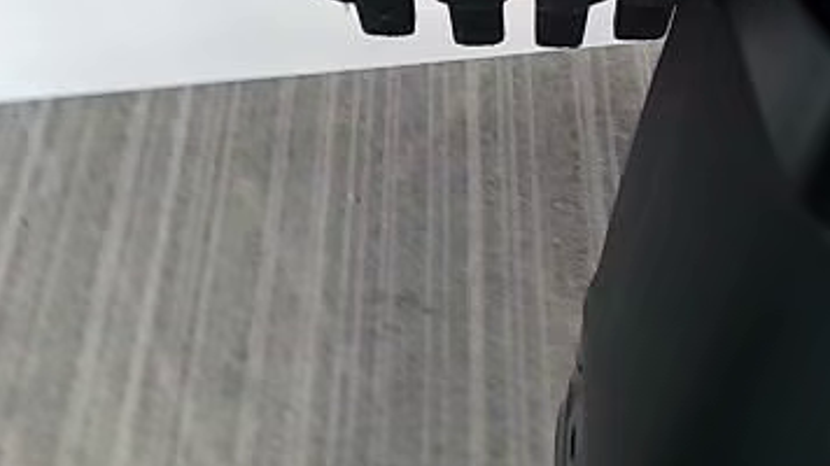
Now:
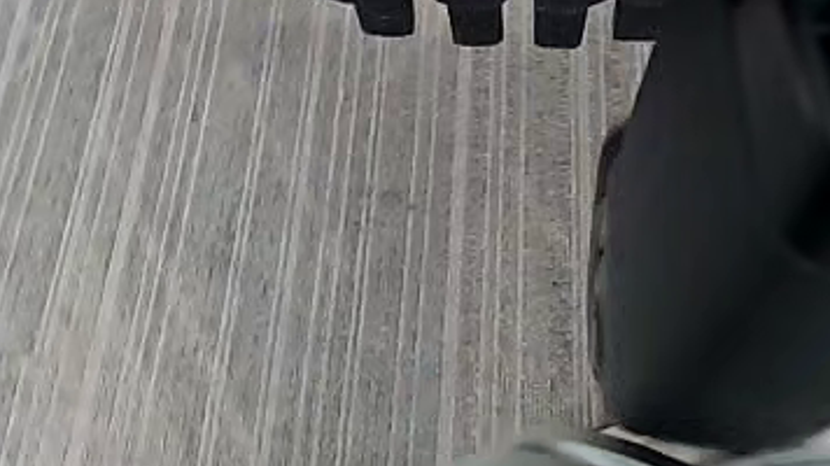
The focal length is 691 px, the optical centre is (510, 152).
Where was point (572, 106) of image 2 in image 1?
[586, 191]
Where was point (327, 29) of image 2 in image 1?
[334, 133]
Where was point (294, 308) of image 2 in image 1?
[314, 430]
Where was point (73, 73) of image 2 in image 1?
[84, 200]
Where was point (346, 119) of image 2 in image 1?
[356, 224]
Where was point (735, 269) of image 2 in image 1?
on the gripper
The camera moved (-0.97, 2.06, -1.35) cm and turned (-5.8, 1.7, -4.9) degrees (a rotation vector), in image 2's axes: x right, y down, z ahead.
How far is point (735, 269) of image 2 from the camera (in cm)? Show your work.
In image 1: it moves with the camera, so can't triangulate
Depth ≈ 6.0 cm
